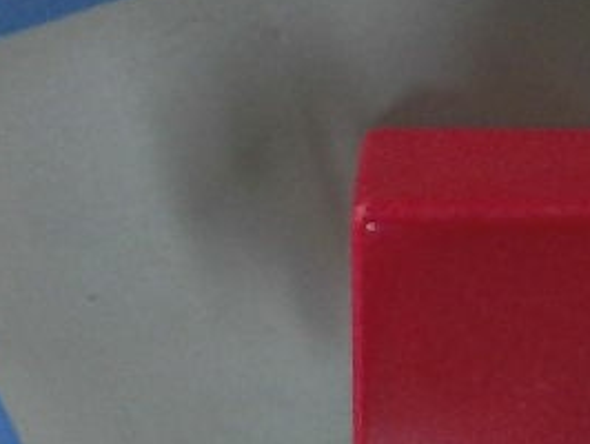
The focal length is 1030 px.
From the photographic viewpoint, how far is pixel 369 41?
19.1 cm

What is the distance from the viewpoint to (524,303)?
152 mm

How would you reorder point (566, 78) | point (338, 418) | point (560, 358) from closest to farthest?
point (560, 358) → point (566, 78) → point (338, 418)

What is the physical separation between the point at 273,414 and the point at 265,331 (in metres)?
0.019

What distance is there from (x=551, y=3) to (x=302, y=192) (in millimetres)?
60

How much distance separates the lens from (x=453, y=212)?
0.152 metres

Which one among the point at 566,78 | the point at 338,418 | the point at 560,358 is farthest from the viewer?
the point at 338,418

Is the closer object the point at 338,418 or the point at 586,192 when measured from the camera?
the point at 586,192

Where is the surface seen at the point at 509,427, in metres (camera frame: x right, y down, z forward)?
(0.033, 0.032, 0.158)

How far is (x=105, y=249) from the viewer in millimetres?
209

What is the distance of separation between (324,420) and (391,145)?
6.5 centimetres

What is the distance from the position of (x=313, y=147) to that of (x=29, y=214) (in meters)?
0.057

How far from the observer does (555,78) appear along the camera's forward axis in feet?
0.622

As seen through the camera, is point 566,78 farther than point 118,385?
No

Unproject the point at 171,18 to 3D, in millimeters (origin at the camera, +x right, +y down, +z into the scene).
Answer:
(-22, -37, 193)

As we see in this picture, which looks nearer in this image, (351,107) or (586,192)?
(586,192)

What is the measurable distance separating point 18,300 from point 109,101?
4.6 cm

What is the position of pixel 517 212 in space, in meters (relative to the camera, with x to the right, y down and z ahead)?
(0.033, -0.001, 0.151)

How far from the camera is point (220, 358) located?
0.705 ft

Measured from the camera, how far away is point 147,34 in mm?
195

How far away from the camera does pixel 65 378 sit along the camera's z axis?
0.720ft

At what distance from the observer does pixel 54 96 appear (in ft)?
0.658

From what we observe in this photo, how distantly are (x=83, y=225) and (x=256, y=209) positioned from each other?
34 millimetres
